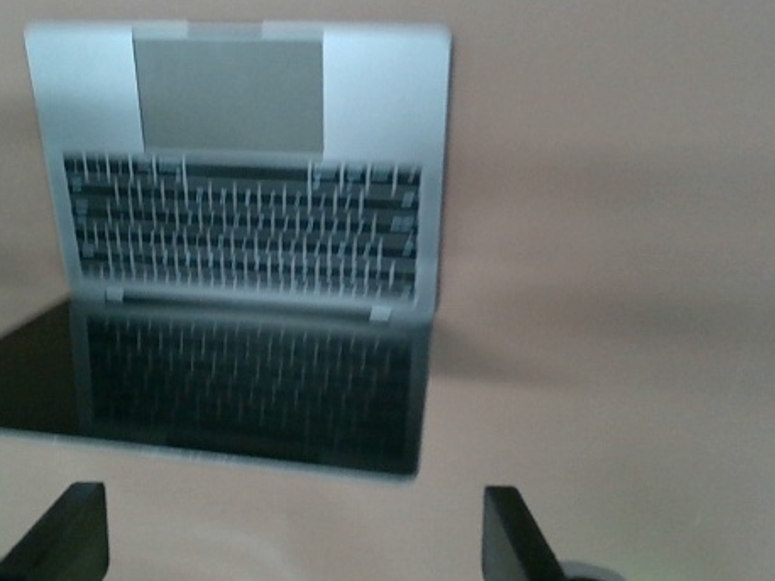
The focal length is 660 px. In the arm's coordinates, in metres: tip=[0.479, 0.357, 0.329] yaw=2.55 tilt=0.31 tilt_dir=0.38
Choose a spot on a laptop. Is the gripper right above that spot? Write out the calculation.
Laptop: pixel (244, 171)
Spot straight below the gripper: (404, 183)
Error right in the picture: about -0.116 m
Error up in the picture: about 0.006 m
Picture right, in the arm's axes = (cos(yaw), sin(yaw)) = (cos(2.55), sin(2.55)) = (-0.830, 0.558)
Picture up, in the arm's axes = (-sin(yaw), cos(yaw)) = (-0.558, -0.830)
Move = error right * picture right + error up * picture up = -0.116 * (-0.830, 0.558) + 0.006 * (-0.558, -0.830) = (0.093, -0.070) m
Target = tip + move = (0.479, 0.357) + (0.093, -0.070) = (0.572, 0.287) m
Length of the move = sqrt(0.093^2 + (-0.070)^2) = 0.116 m
Lined up (within 0.02 m)? 0.116 >= 0.02, so no
